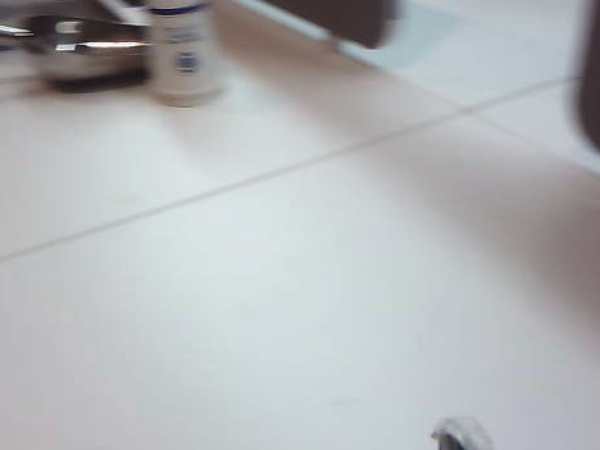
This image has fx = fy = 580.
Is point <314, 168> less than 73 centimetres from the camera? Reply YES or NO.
YES

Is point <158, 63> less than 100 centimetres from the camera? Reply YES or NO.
YES

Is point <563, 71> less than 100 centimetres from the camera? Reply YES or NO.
YES

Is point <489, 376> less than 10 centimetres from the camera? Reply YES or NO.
NO

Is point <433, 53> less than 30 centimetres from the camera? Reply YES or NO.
NO

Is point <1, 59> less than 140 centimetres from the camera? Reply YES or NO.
YES

